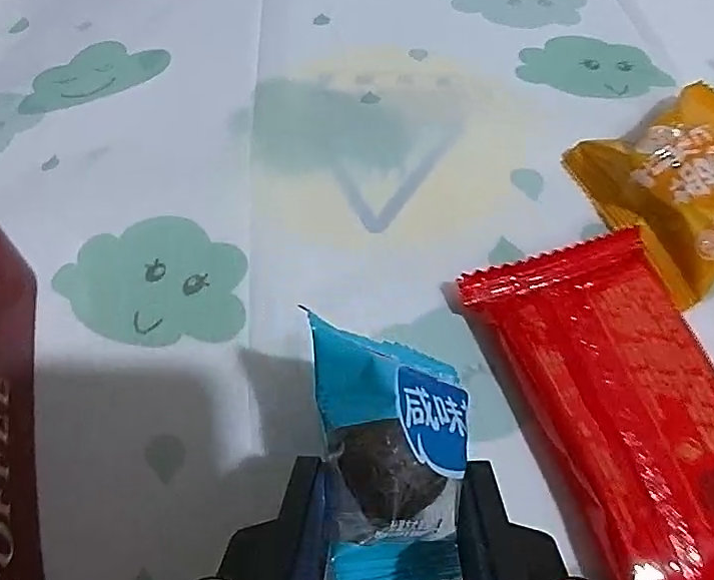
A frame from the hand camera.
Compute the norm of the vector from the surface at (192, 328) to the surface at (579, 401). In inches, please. Roughly 4.2 inches.
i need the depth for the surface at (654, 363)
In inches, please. Roughly 5.8 inches.
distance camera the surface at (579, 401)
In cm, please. Roughly 14.4 centimetres.
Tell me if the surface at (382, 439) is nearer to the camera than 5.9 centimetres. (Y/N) N.
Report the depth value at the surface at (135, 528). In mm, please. Roughly 143 millimetres.
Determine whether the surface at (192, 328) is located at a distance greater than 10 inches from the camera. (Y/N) N.
